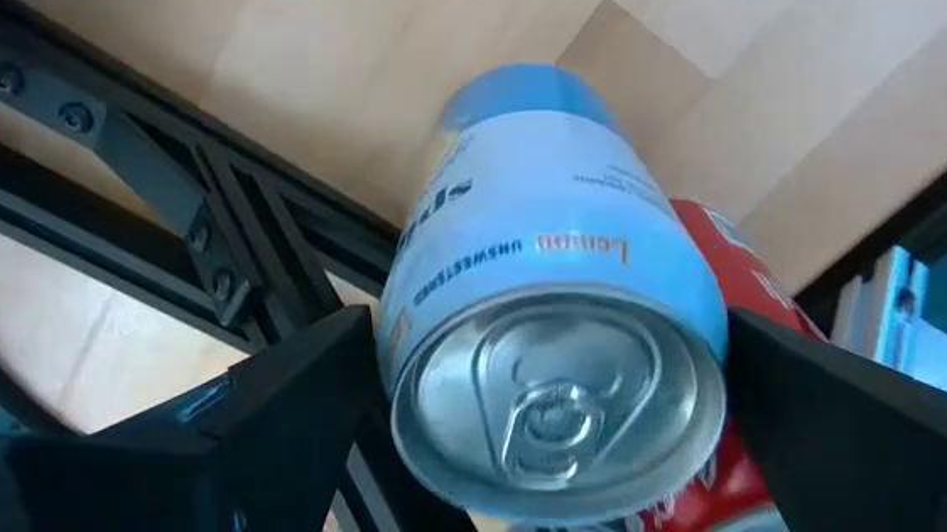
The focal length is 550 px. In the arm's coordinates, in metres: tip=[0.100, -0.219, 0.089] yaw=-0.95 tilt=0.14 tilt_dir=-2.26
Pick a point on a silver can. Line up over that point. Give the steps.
Silver can: pixel (547, 348)
Going straight down, the gripper lands at: (526, 328)
Gap right in the image: about 0.000 m
Gap up in the image: about 0.014 m, after correcting for the viewing angle (in raw pixels, the point is below the landing spot)
Image right, in the arm's axes = (cos(yaw), sin(yaw)) = (cos(-0.95), sin(-0.95)) = (0.582, -0.813)
Image up, in the arm's axes = (-sin(yaw), cos(yaw)) = (0.813, 0.582)
Move = gap right * image right + gap up * image up = 0.000 * (0.582, -0.813) + 0.014 * (0.813, 0.582) = (0.011, 0.008) m
Goal = tip + move = (0.100, -0.219) + (0.011, 0.008) = (0.111, -0.211) m
Length of the move = sqrt(0.011^2 + 0.008^2) = 0.014 m
Already lined up (within 0.02 m)? 0.014 < 0.02, so yes
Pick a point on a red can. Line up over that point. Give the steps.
Red can: pixel (740, 286)
Going straight down, the gripper lands at: (526, 328)
Gap right in the image: about 0.060 m
Gap up in the image: about -0.010 m, after correcting for the viewing angle (in raw pixels, the point is above the landing spot)
Image right, in the arm's axes = (cos(yaw), sin(yaw)) = (cos(-0.95), sin(-0.95)) = (0.582, -0.813)
Image up, in the arm's axes = (-sin(yaw), cos(yaw)) = (0.813, 0.582)
Move = gap right * image right + gap up * image up = 0.060 * (0.582, -0.813) + (-0.010) * (0.813, 0.582) = (0.027, -0.055) m
Goal = tip + move = (0.100, -0.219) + (0.027, -0.055) = (0.127, -0.274) m
Length of the move = sqrt(0.027^2 + (-0.055)^2) = 0.061 m
Already lined up (within 0.02 m)? 0.061 >= 0.02, so no
